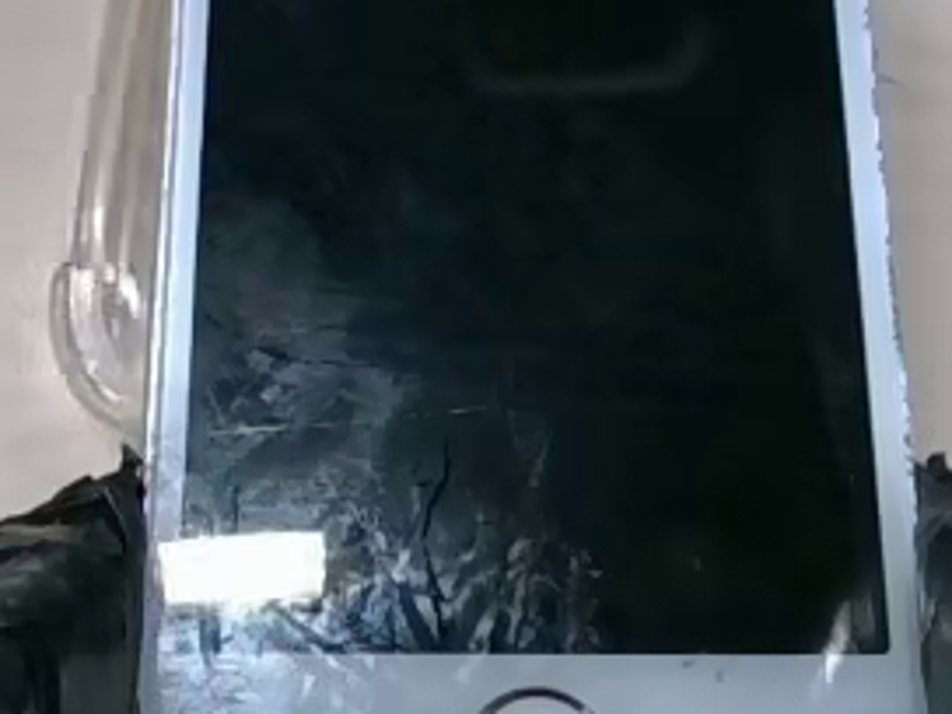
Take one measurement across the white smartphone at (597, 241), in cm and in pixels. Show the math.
Physical size ≈ 5.4 cm
Endpoints: (162, 241), (883, 241)
Apparent size = 883 − 162 = 721 px
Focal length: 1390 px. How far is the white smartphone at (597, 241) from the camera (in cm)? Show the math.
Distance from the camera = focal length × physical size ÷ apparent size = 1390 × 5.4 ÷ 721 = 10.4 cm
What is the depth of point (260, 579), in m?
0.097
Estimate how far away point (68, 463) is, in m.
0.108
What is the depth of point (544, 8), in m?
0.108
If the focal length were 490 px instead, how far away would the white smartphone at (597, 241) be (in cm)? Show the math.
Distance from the camera = focal length × physical size ÷ apparent size = 490 × 5.4 ÷ 721 = 3.7 cm
